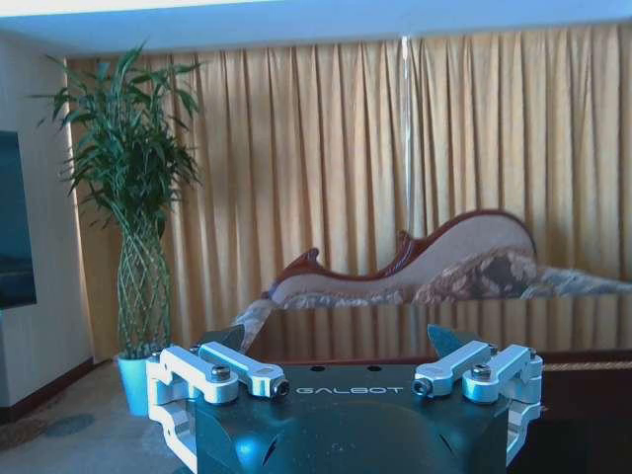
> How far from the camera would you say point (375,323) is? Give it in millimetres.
Approximately 1029 millimetres.
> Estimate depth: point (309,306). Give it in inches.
I'd estimate 83.1 inches.
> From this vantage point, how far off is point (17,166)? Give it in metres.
2.103 metres.
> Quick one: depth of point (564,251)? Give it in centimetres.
Roughly 291.0 centimetres from the viewpoint.
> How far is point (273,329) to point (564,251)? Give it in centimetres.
My estimate is 273.0 centimetres.
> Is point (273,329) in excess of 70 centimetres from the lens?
yes
